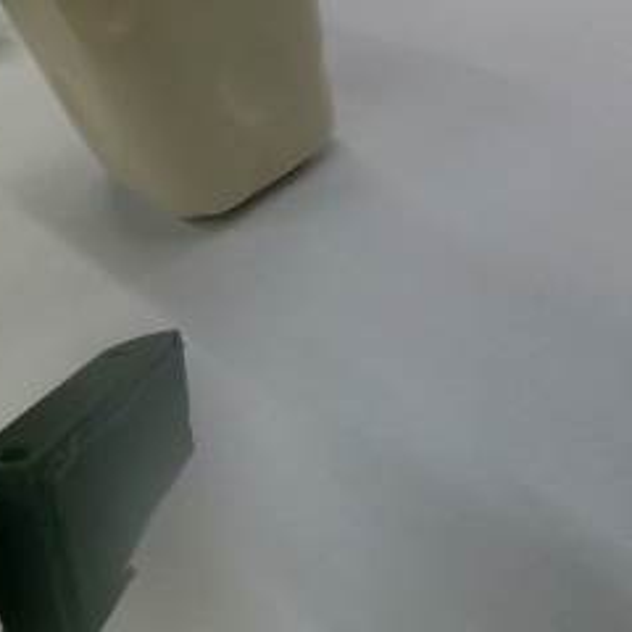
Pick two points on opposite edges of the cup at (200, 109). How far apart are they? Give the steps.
True span ≈ 9.3 cm
Edge pixels: (64, 109), (333, 109)
Span in pixels = 333 - 64 = 269 px
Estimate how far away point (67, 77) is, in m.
0.179
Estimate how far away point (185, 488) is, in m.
0.146
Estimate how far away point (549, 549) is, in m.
0.129
